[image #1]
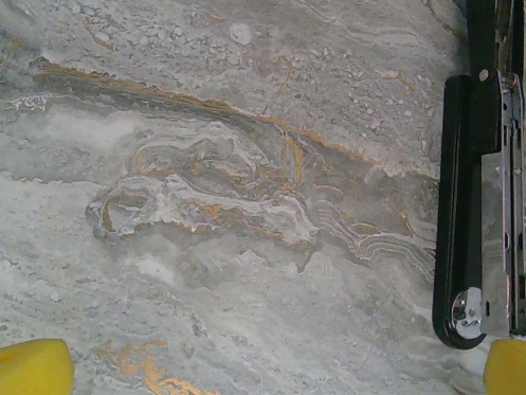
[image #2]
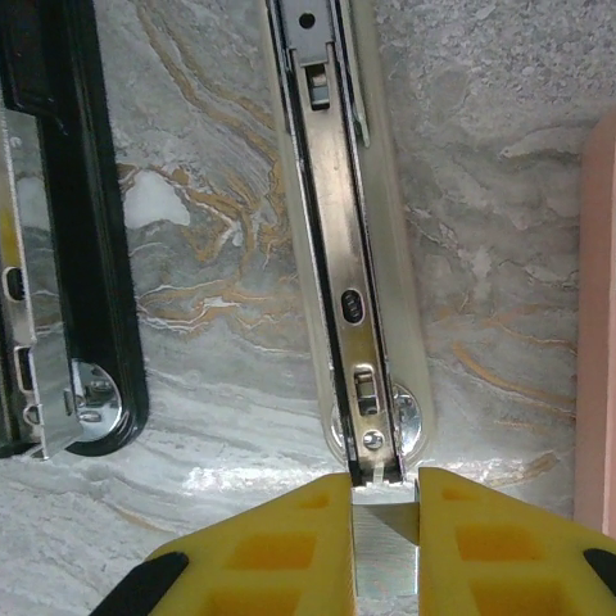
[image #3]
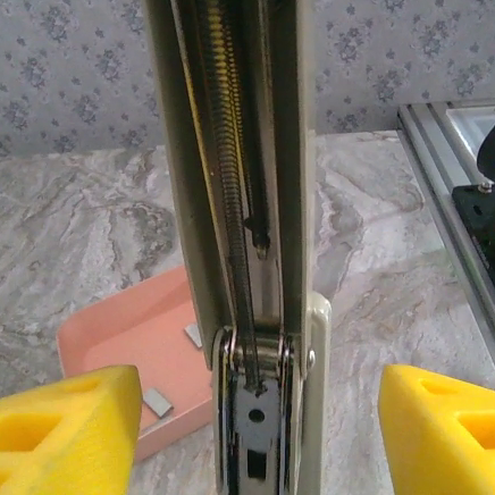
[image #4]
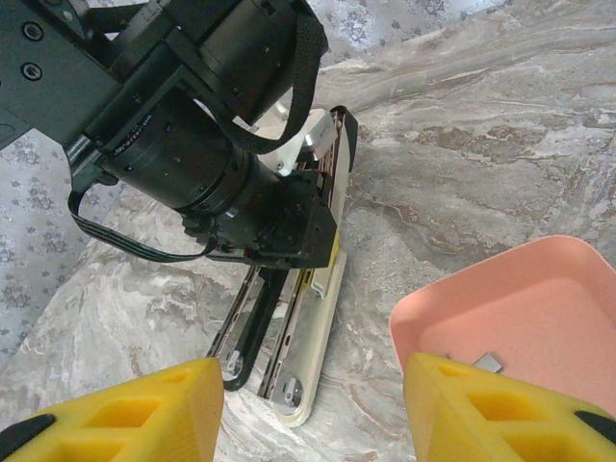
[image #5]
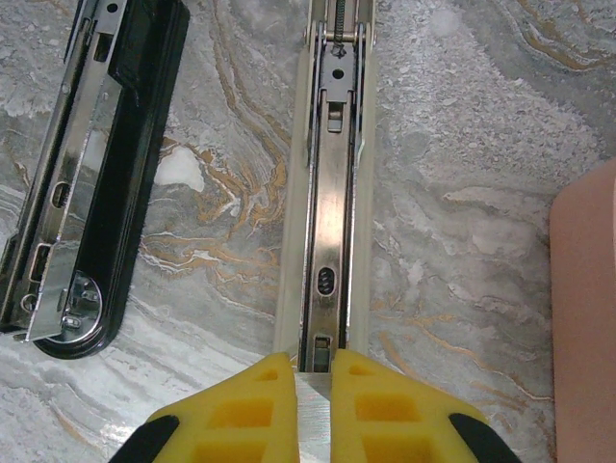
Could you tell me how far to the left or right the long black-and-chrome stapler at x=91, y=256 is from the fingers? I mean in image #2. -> Left: 3.5 inches
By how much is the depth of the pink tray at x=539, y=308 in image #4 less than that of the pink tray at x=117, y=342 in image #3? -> 5.8 inches
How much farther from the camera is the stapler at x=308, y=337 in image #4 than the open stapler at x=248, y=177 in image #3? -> 9.3 inches
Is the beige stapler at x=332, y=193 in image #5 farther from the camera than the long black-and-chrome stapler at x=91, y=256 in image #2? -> No
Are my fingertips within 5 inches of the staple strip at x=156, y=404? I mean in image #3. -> No
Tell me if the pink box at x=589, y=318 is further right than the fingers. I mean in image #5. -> Yes
